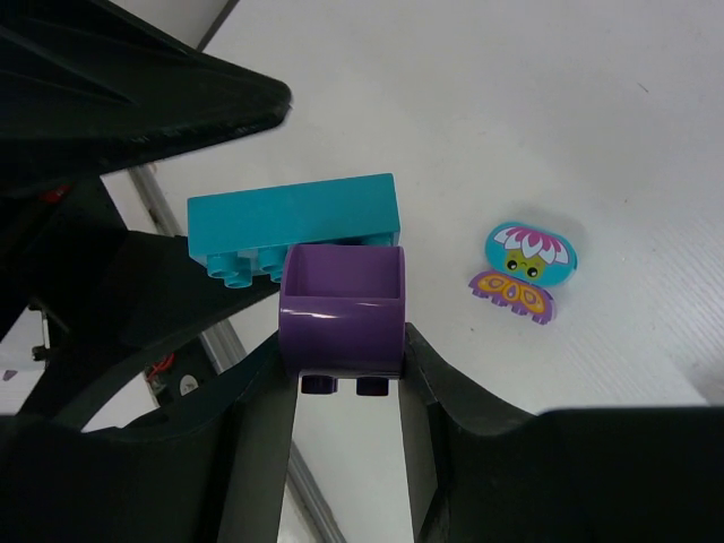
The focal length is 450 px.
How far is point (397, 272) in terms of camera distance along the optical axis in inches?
4.88

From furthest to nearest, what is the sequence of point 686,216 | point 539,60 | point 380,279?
point 539,60 → point 686,216 → point 380,279

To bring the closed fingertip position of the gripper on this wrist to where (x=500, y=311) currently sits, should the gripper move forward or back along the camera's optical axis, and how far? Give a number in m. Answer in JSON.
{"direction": "forward", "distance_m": 0.206}

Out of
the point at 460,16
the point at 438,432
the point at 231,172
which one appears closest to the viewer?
the point at 438,432

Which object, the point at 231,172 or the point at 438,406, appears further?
the point at 231,172

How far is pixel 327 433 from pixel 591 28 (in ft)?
1.332

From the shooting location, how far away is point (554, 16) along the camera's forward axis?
1.132ft

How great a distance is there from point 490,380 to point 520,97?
22.7 cm

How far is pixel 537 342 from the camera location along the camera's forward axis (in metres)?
0.341

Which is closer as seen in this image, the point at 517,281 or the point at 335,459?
the point at 517,281

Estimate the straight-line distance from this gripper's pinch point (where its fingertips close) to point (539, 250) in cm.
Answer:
21.2

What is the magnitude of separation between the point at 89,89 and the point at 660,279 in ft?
1.108

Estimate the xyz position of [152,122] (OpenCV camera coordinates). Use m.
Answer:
(-0.049, -0.035, 0.102)

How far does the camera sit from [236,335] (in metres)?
0.490

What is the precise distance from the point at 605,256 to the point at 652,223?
0.120 feet

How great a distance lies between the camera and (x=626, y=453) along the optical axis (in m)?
0.032

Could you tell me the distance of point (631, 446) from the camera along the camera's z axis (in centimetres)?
3.2

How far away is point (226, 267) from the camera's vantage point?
0.447ft

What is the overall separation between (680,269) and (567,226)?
78mm

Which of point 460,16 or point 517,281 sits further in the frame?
point 460,16

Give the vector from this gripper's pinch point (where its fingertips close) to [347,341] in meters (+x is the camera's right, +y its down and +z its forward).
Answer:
(0.001, -0.002, -0.033)

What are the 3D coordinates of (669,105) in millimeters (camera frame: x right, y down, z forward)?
(211, -117, 306)

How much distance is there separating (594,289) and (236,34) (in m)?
0.467

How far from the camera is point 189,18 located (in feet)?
1.926

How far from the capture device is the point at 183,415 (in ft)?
0.248

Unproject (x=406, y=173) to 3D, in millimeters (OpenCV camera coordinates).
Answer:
(38, -90, 400)

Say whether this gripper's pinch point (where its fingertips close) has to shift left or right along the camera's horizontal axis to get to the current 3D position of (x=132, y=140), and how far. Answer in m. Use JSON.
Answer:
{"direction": "left", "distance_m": 0.048}
